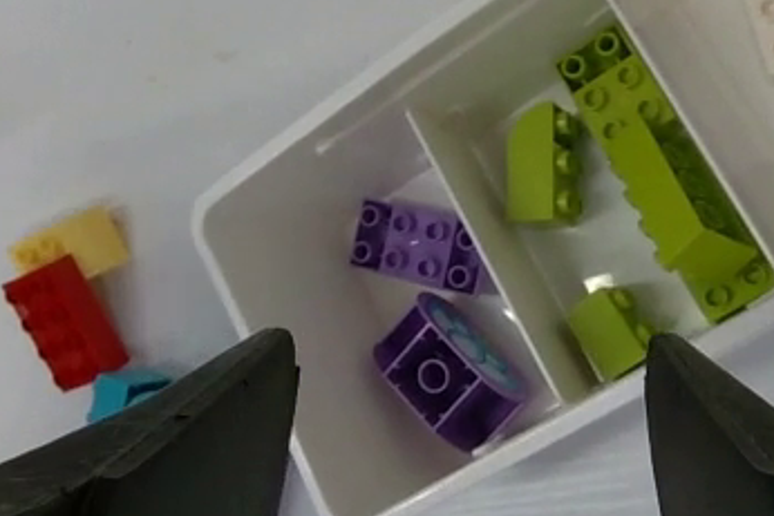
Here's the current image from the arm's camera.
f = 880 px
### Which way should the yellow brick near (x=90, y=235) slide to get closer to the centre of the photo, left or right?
right

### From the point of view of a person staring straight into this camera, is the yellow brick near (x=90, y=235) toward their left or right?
right

